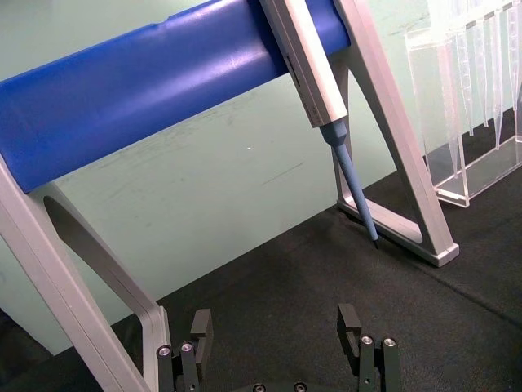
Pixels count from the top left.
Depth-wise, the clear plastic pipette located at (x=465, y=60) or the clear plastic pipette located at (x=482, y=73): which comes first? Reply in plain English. Of the clear plastic pipette located at (x=482, y=73) and the clear plastic pipette located at (x=465, y=60), the one nearer the lens is the clear plastic pipette located at (x=465, y=60).
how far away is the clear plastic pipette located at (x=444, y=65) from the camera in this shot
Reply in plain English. The clear plastic pipette located at (x=444, y=65) sits 30.5 centimetres from the camera.
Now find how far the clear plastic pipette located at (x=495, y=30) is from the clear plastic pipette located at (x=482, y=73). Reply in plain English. From the clear plastic pipette located at (x=482, y=73) to the clear plastic pipette located at (x=495, y=30) it is 6.4 centimetres.
